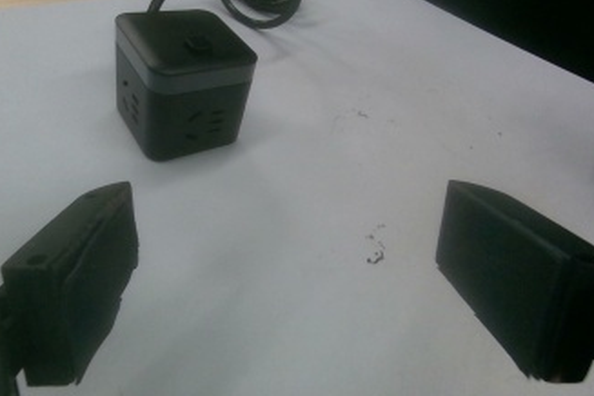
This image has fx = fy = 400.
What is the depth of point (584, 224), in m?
0.264
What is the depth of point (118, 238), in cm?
8.1
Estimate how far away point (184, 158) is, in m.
0.223
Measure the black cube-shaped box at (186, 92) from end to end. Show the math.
Physical size: about 7.8 cm
Edge pixels: (186, 11), (186, 153)
Size in pixels = 153 - 11 = 142 px
